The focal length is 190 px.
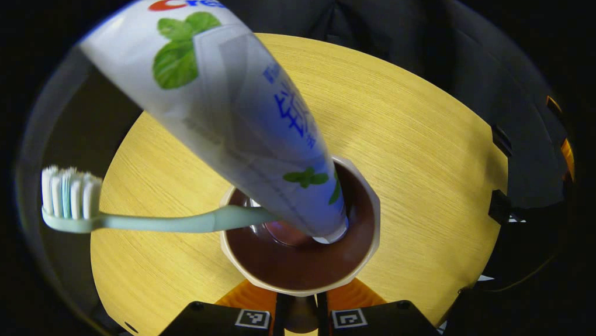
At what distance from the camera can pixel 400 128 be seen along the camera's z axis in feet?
0.737

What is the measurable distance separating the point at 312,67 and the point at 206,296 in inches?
15.95

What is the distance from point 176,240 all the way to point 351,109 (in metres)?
0.303

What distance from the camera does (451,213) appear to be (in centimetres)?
18.6

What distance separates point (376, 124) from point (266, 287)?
0.234 meters

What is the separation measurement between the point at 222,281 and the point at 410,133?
0.325 metres

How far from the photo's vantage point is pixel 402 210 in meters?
0.192

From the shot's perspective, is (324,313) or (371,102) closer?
(324,313)

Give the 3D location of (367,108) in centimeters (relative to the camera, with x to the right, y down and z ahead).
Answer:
(9.5, -9.6, 23.5)

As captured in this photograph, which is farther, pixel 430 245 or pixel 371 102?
pixel 371 102

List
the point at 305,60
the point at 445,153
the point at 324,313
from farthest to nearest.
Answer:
the point at 305,60 → the point at 445,153 → the point at 324,313

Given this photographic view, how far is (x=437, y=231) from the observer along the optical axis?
0.180 metres

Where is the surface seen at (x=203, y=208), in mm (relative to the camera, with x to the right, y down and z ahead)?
(-114, 52, 199)

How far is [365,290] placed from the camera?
7.3 centimetres

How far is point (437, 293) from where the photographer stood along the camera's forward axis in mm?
153

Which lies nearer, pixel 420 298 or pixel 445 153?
pixel 420 298

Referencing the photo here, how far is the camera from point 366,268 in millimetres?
174

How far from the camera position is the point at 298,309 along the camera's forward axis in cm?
6.7

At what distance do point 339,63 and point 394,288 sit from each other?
15.22 inches

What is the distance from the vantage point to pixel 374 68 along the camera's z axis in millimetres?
264

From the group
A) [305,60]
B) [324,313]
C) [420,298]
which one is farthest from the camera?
[305,60]

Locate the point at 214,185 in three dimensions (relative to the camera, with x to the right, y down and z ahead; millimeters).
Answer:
(-100, 22, 208)

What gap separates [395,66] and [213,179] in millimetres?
372
